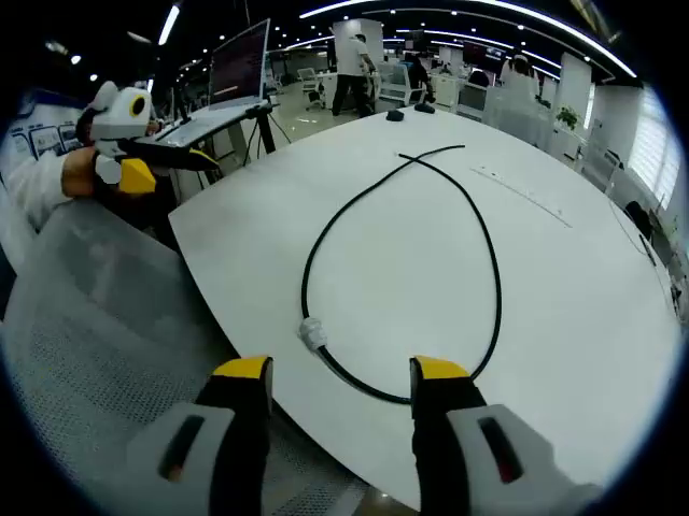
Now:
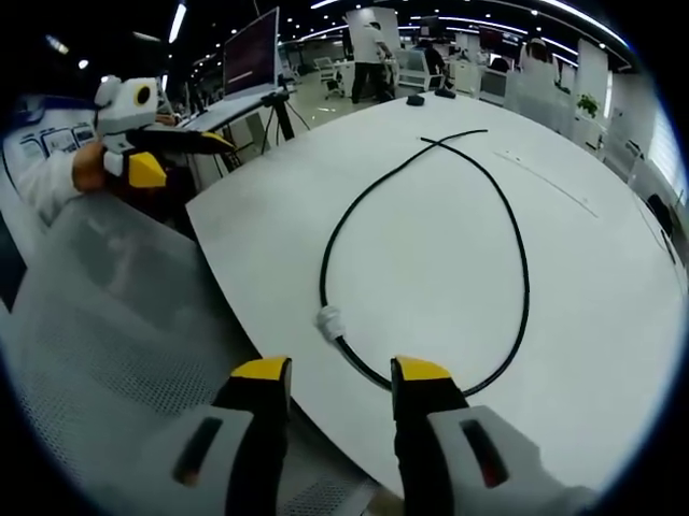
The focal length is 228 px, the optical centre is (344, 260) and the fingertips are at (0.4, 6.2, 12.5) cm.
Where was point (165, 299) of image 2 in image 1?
[147, 308]
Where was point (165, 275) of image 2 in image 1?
[149, 285]
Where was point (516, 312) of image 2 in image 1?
[488, 322]
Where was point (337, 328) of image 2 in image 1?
[319, 338]
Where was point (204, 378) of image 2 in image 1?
[187, 386]
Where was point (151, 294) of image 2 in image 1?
[136, 303]
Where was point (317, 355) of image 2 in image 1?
[300, 363]
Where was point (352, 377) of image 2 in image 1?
[336, 385]
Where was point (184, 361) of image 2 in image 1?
[169, 370]
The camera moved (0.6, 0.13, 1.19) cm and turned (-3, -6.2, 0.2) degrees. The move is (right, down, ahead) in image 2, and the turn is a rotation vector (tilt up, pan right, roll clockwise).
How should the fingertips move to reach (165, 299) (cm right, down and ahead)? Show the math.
Match in image 1: (147, 308)
Lens distortion: too large to triangulate
Depth ≈ 20.3 cm
Right of the camera ≈ -21.1 cm
Down from the camera ≈ 4.6 cm
Offset = (right, down, depth) − fingertips = (-21.1, 4.6, 20.3) − (0.4, 6.2, 12.5) = (-21.5, -1.6, 7.8) cm
Would the fingertips close on that exact spot? no
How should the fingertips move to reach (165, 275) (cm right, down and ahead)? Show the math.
Match in image 1: (149, 285)
Lens distortion: too large to triangulate
Depth ≈ 22.8 cm
Right of the camera ≈ -23.4 cm
Down from the camera ≈ 2.0 cm
Offset = (right, down, depth) − fingertips = (-23.4, 2.0, 22.8) − (0.4, 6.2, 12.5) = (-23.8, -4.2, 10.3) cm
Would the fingertips close on that exact spot? no
